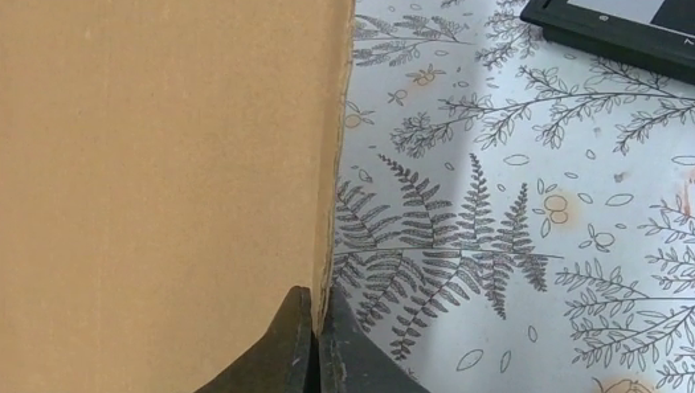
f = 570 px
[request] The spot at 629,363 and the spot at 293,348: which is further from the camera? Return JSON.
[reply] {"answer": "spot at 629,363"}
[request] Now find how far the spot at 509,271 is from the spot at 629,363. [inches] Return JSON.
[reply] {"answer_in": 2}
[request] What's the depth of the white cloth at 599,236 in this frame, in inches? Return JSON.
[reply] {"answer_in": 9}
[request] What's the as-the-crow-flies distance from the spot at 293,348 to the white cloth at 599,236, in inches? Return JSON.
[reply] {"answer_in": 7}
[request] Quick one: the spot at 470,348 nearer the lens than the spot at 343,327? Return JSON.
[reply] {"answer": false}
